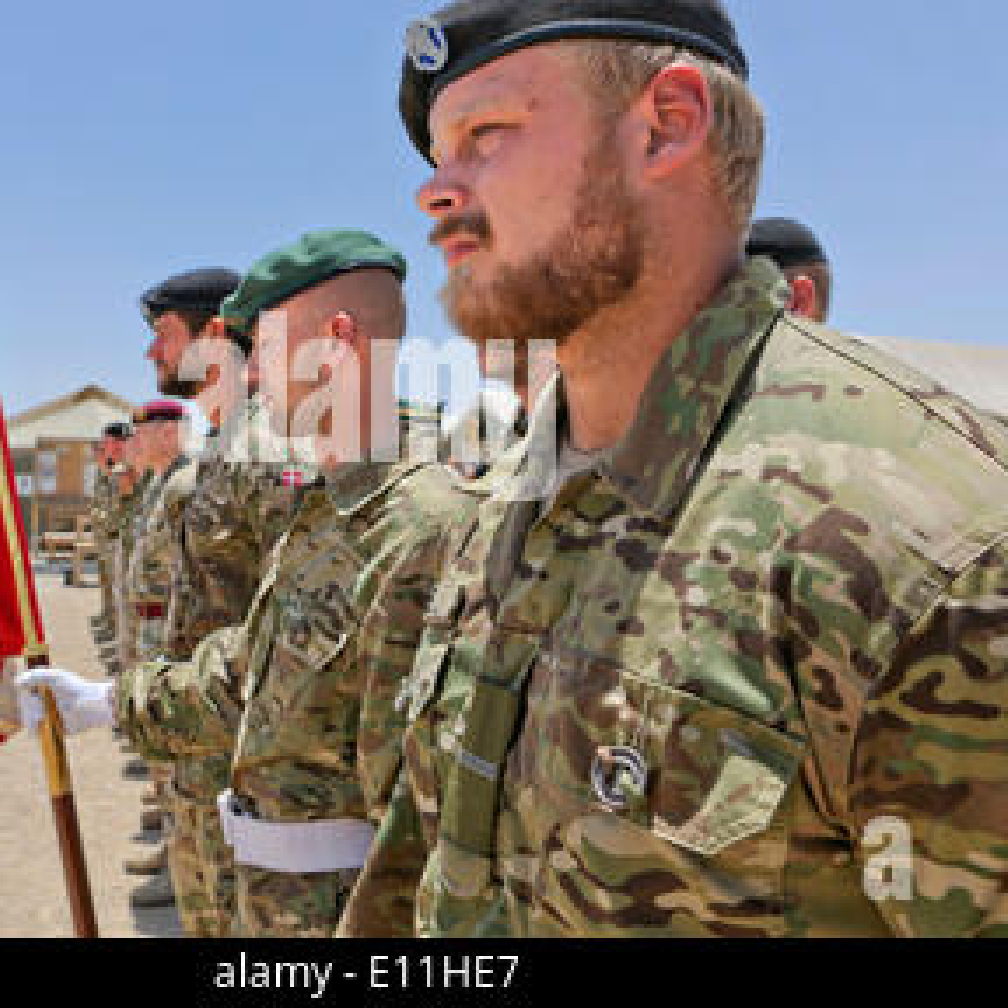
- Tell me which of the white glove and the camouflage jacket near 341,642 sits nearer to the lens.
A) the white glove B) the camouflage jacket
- B)
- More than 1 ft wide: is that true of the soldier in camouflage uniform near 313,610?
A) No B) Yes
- B)
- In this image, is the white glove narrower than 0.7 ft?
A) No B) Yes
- B)
